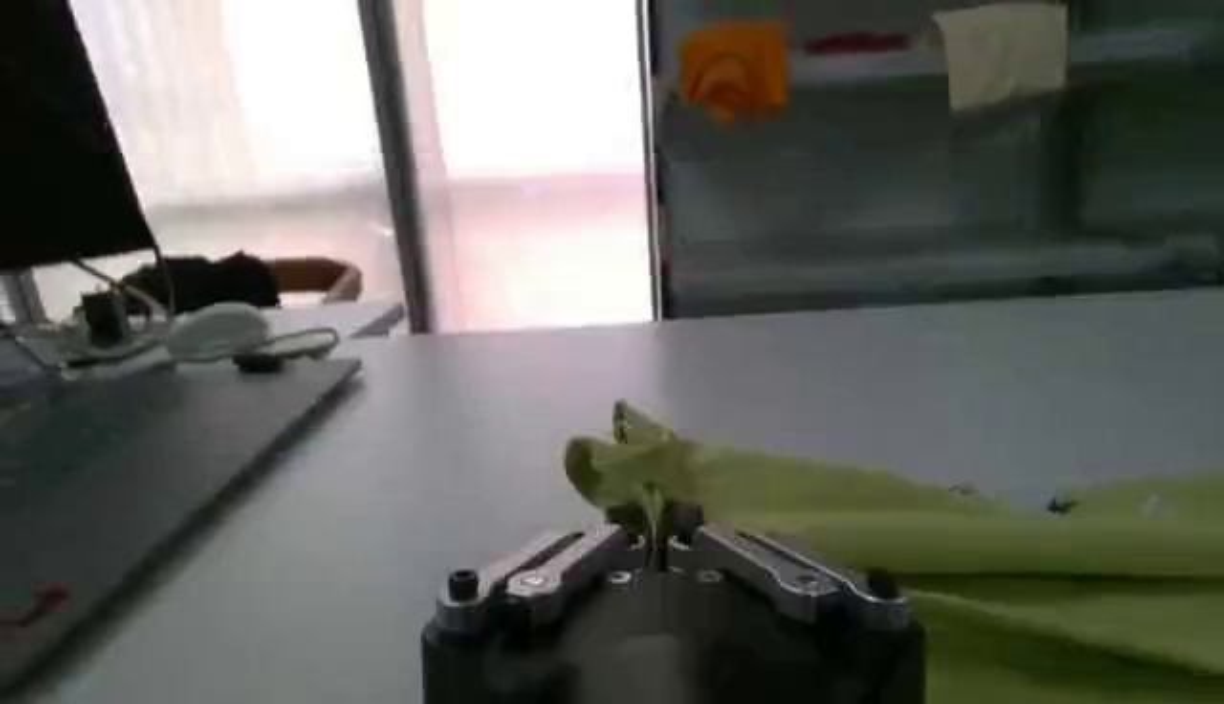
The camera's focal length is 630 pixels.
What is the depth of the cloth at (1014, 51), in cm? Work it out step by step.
Physical size ≈ 19.1 cm
Edges: (948, 61), (1065, 44)
Size in the image = √((1065 - 948)² + (61 - 44)²) = 118 px
Depth = focal length × physical size / size in the image = 630 × 19.1 / 118 = 102.0 cm
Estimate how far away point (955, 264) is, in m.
1.145
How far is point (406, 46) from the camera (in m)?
1.647
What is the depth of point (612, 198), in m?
1.692
